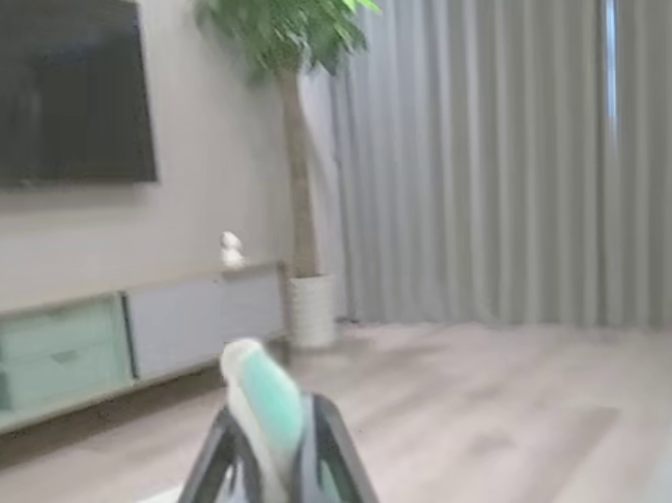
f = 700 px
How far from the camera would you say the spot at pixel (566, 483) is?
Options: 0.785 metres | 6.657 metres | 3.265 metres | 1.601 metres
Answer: 1.601 metres
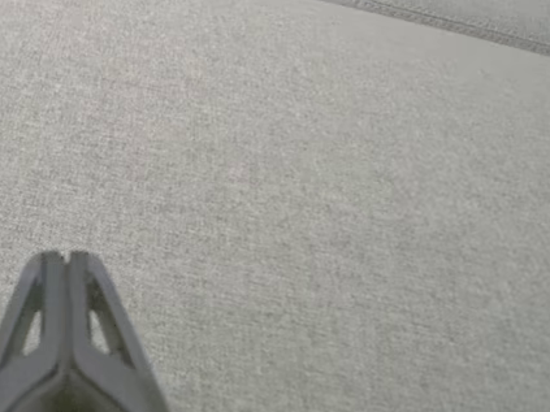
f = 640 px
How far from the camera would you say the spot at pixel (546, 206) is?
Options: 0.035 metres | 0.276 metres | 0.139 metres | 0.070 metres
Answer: 0.276 metres
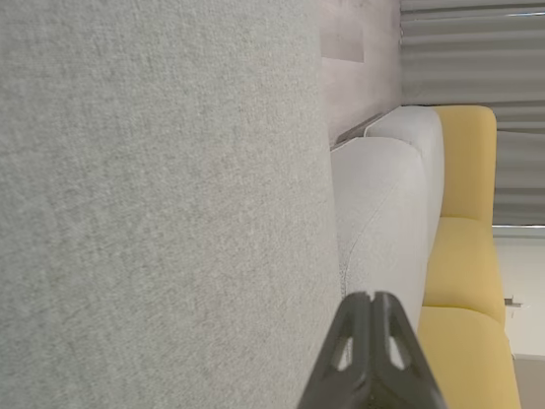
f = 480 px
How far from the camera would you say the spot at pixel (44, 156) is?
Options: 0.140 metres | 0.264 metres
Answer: 0.140 metres
